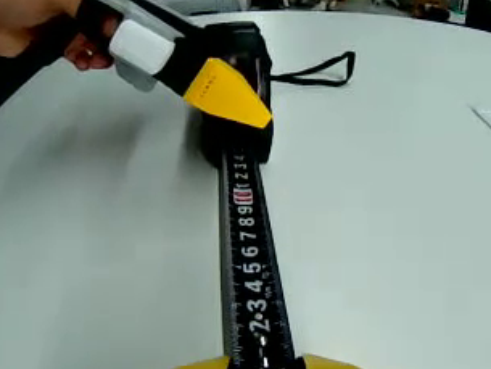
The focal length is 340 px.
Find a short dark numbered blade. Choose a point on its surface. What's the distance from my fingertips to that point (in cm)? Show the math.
Where the fingertips would meet: pixel (279, 352), depth ≈ 12.5 cm
Short dark numbered blade: pixel (258, 339), depth ≈ 11.9 cm
Forward = object depth - fingertip depth = 11.9 - 12.5 = -0.6 cm
Right of the fingertips ≈ -0.8 cm
Down from the fingertips ≈ -0.9 cm
Straight-line distance = sqrt(forward^2 + right^2 + down^2) = sqrt((-0.6)^2 + (-0.8)^2 + (-0.9)^2) = 1.3 cm
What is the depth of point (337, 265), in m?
0.166
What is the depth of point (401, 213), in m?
0.192
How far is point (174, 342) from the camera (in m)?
0.135
